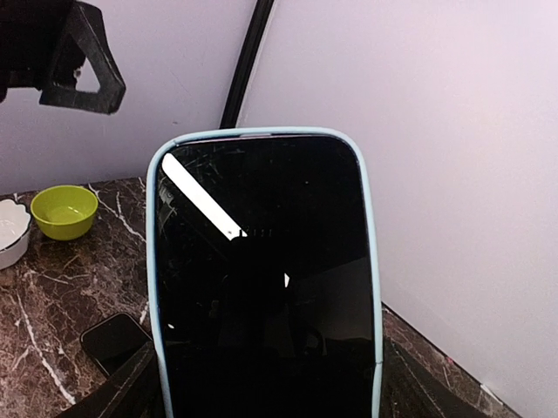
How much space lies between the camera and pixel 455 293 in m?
0.437

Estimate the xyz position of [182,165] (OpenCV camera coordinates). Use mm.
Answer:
(-30, -15, 97)

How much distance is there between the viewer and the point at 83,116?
0.510 meters

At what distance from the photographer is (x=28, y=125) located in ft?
1.416

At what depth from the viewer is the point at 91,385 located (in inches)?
9.36

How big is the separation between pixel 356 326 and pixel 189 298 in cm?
5.4

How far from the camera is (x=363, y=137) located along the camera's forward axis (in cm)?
53.2

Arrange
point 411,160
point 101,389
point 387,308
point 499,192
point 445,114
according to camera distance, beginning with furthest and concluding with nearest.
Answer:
1. point 387,308
2. point 411,160
3. point 445,114
4. point 499,192
5. point 101,389

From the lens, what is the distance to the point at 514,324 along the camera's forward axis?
1.178ft

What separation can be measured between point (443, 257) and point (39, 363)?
59.8cm

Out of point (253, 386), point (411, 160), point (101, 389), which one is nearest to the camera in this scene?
point (101, 389)

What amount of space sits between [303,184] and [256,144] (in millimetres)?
20

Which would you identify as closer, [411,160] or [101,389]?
[101,389]

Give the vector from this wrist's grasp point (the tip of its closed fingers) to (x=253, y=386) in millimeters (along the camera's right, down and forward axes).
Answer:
(-6, 5, -9)

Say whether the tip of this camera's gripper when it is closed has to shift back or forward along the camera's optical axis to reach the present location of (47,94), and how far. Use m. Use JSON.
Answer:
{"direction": "forward", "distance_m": 0.039}

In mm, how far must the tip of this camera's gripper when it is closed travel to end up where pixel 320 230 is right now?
48

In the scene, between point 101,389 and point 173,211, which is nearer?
point 101,389

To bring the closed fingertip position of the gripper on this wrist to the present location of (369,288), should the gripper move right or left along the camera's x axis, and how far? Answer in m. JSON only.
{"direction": "right", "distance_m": 0.032}

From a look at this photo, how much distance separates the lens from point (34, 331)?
25.5 cm

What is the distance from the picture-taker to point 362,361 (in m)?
0.086

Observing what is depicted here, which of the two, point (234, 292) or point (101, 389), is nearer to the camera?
point (101, 389)

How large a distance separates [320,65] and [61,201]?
0.562 m

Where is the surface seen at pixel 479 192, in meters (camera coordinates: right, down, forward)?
(0.333, -0.028, 0.396)

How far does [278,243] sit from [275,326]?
2.6cm

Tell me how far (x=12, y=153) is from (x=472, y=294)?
2.927ft

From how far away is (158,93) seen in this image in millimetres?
603

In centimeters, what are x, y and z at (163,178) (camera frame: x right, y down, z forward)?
(-3.6, -1.0, 9.6)
